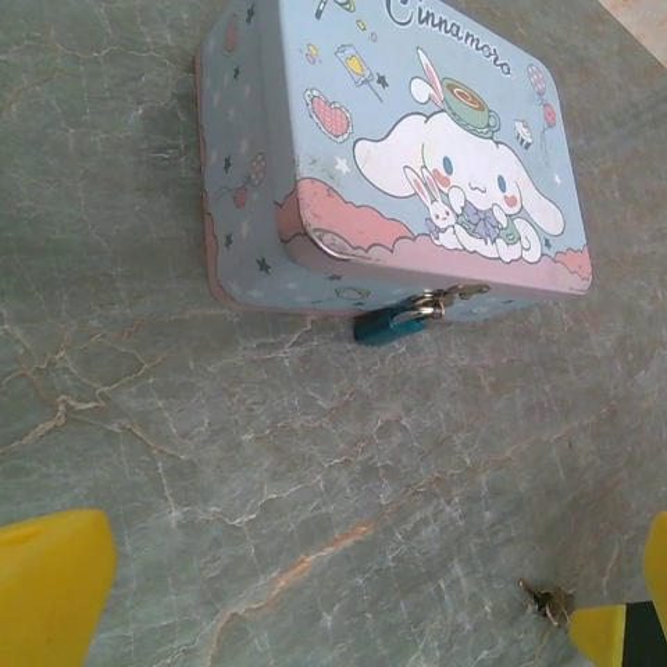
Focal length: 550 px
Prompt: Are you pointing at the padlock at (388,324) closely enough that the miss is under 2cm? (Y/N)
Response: N

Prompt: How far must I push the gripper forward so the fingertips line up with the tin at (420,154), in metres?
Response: ~0.146m

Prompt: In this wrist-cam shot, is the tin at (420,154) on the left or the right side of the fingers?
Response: Right

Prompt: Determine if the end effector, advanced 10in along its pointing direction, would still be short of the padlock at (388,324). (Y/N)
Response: N

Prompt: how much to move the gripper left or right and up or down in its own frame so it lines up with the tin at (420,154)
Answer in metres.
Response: 0.015m to the right / 0.043m up

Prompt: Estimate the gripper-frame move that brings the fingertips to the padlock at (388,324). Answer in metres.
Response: 0.004m to the right / 0.032m down / 0.156m forward

